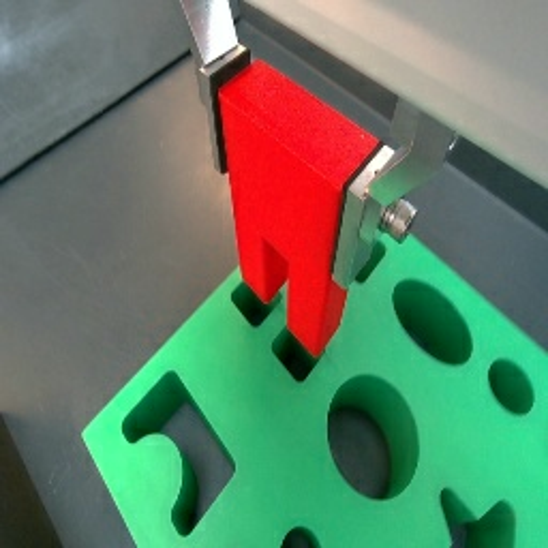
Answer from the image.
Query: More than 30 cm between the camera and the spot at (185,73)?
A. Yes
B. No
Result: A.
